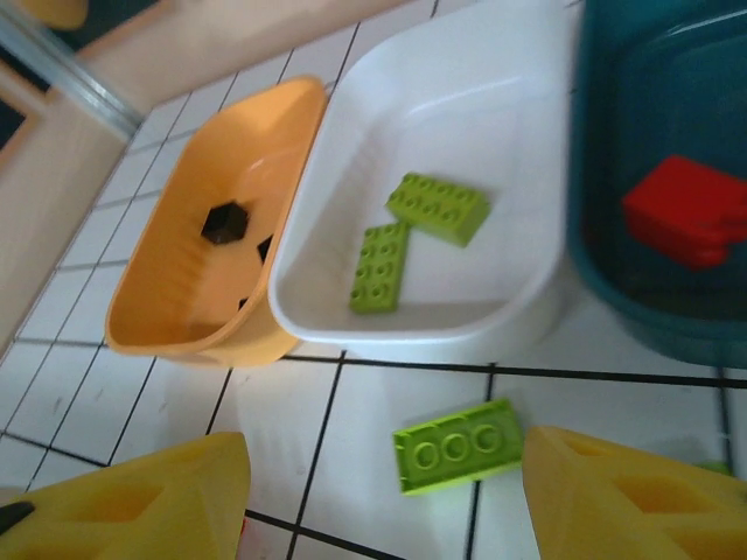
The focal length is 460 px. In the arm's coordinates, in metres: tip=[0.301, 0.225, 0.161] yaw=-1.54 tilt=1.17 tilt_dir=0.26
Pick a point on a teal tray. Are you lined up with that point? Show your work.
Teal tray: at (662, 67)
Where the gripper would land if it went straight down: (550, 543)
Error right in the image ≈ 0.131 m
Error up in the image ≈ 0.245 m
Image right, in the arm's axes = (cos(yaw), sin(yaw)) = (cos(-1.54), sin(-1.54)) = (0.031, -1.000)
Image up, in the arm's axes = (-sin(yaw), cos(yaw)) = (1.000, 0.031)
Move = error right * image right + error up * image up = 0.131 * (0.031, -1.000) + 0.245 * (1.000, 0.031) = (0.249, -0.123) m
New position = tip + move = (0.301, 0.225) + (0.249, -0.123) = (0.550, 0.102) m
Distance to move = sqrt(0.249^2 + (-0.123)^2) = 0.278 m
Lined up (within 0.02 m)? 0.278 >= 0.02, so no
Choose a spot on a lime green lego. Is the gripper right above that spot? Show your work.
Lime green lego: at (468, 446)
Where the gripper would land if it went straight down: (550, 543)
Error right in the image ≈ -0.026 m
Error up in the image ≈ 0.043 m
Image right, in the arm's axes = (cos(yaw), sin(yaw)) = (cos(-1.54), sin(-1.54)) = (0.031, -1.000)
Image up, in the arm's axes = (-sin(yaw), cos(yaw)) = (1.000, 0.031)
Move = error right * image right + error up * image up = -0.026 * (0.031, -1.000) + 0.043 * (1.000, 0.031) = (0.042, 0.027) m
New position = tip + move = (0.301, 0.225) + (0.042, 0.027) = (0.343, 0.252) m
Distance to move = sqrt(0.042^2 + 0.027^2) = 0.050 m
Lined up (within 0.02 m)? 0.050 >= 0.02, so no
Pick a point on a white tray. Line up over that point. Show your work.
White tray: at (460, 99)
Where the gripper would land if it went straight down: (550, 543)
Error right in the image ≈ 0.008 m, ignoring height (the point only appears left of the landing spot because of the viewpoint)
Error up in the image ≈ 0.300 m
Image right, in the arm's axes = (cos(yaw), sin(yaw)) = (cos(-1.54), sin(-1.54)) = (0.031, -1.000)
Image up, in the arm's axes = (-sin(yaw), cos(yaw)) = (1.000, 0.031)
Move = error right * image right + error up * image up = 0.008 * (0.031, -1.000) + 0.300 * (1.000, 0.031) = (0.300, 0.001) m
New position = tip + move = (0.301, 0.225) + (0.300, 0.001) = (0.601, 0.226) m
Distance to move = sqrt(0.300^2 + 0.001^2) = 0.300 m
Lined up to begin with (within 0.02 m)? 0.300 >= 0.02, so no
